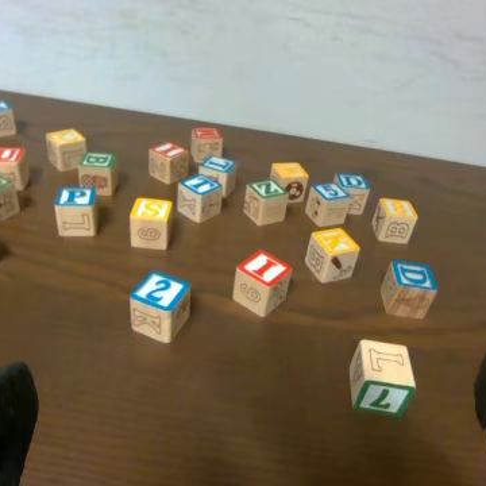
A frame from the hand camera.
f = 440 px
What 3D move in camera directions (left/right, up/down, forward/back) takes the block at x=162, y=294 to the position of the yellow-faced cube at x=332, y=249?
120 millimeters to the right, 28 millimeters up, 66 millimeters forward
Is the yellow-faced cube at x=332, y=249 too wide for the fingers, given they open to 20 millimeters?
yes
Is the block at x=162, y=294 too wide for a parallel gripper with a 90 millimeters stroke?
no
